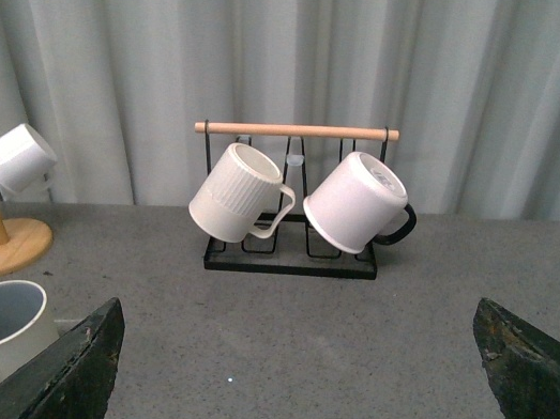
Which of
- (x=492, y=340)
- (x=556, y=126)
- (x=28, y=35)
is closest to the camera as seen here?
(x=492, y=340)

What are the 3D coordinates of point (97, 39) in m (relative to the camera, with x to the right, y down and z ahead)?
(-0.245, -0.230, 0.559)

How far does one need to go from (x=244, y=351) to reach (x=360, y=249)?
0.177m

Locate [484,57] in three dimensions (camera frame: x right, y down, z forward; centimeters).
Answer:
(27.3, -20.4, 58.4)

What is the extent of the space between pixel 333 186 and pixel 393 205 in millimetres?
68

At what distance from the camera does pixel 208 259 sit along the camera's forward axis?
1.861 ft

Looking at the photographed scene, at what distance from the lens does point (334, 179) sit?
1.604 ft

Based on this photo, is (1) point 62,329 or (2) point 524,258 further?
(2) point 524,258

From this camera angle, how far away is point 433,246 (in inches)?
24.61

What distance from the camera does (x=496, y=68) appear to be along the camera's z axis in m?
0.623

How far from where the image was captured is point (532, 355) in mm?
82

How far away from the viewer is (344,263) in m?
0.572

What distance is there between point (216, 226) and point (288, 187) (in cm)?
9.8

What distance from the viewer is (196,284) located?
52.9 cm

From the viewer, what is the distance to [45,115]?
62.9cm

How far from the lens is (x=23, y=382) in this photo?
2.65 inches

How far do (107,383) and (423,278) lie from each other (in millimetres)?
523

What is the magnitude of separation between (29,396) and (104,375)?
2.1 cm

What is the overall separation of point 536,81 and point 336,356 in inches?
18.76

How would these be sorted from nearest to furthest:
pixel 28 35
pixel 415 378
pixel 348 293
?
pixel 415 378
pixel 348 293
pixel 28 35

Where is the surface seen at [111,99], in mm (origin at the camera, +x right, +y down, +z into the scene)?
(-245, -160, 609)

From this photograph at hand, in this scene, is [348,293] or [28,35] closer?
[348,293]

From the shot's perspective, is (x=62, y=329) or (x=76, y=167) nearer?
(x=62, y=329)
